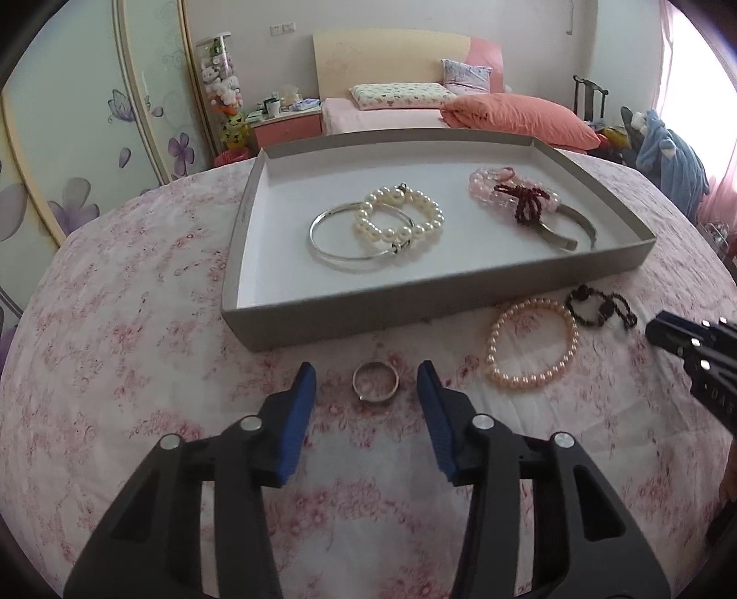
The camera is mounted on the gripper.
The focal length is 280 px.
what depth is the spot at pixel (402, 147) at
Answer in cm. It's about 26.4 centimetres away.
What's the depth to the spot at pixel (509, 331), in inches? Around 5.5 inches.
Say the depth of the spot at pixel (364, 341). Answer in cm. The spot at pixel (364, 341) sits about 14.1 centimetres away.
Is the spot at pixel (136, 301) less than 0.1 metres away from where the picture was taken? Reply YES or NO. NO.
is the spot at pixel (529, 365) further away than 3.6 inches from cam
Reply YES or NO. YES.
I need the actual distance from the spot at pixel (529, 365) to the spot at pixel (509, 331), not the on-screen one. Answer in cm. That's roughly 2.2 centimetres.
